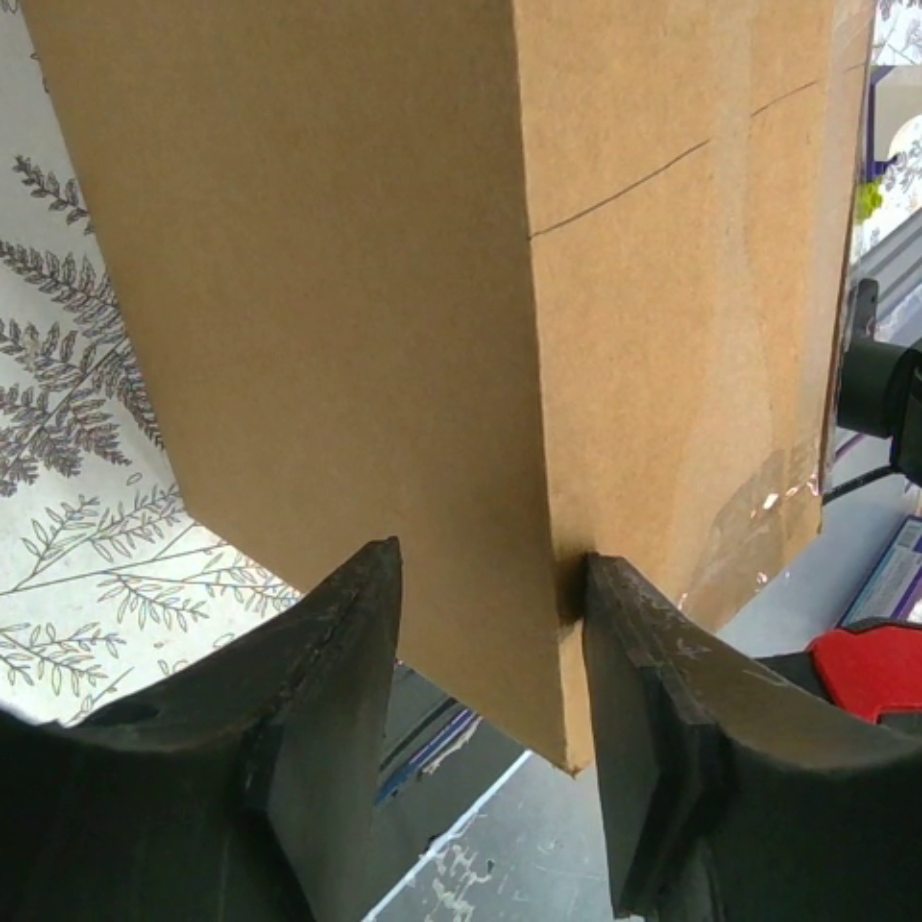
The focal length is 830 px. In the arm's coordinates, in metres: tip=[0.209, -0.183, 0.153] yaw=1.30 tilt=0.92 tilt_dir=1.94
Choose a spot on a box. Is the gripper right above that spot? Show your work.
Box: pixel (471, 212)
Spot straight below the gripper: (479, 566)
Error right in the picture ≈ -0.010 m
Error up in the picture ≈ 0.064 m
Picture right, in the arm's axes = (cos(yaw), sin(yaw)) = (cos(1.30), sin(1.30)) = (0.267, 0.964)
Picture up, in the arm's axes = (-sin(yaw), cos(yaw)) = (-0.964, 0.267)
Move = error right × picture right + error up × picture up = -0.010 × (0.267, 0.964) + 0.064 × (-0.964, 0.267) = (-0.064, 0.007) m
Goal = tip + move = (0.209, -0.183) + (-0.064, 0.007) = (0.145, -0.176) m
Distance to move = √((-0.064)² + 0.007²) = 0.064 m
Lined up (within 0.02 m)? 0.064 ≥ 0.02, so no
